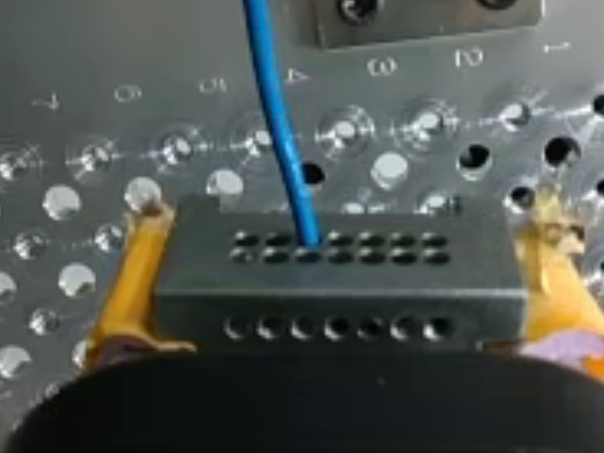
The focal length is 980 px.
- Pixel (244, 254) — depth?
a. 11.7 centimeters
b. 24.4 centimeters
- a. 11.7 centimeters
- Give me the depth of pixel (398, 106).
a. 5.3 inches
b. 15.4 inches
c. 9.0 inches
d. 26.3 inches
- c. 9.0 inches
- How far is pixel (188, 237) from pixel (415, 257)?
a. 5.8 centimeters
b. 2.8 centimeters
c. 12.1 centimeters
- b. 2.8 centimeters
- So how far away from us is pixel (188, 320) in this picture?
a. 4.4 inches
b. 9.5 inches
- a. 4.4 inches
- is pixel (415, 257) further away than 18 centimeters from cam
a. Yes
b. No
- b. No
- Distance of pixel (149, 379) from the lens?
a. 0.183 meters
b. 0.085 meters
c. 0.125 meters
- b. 0.085 meters
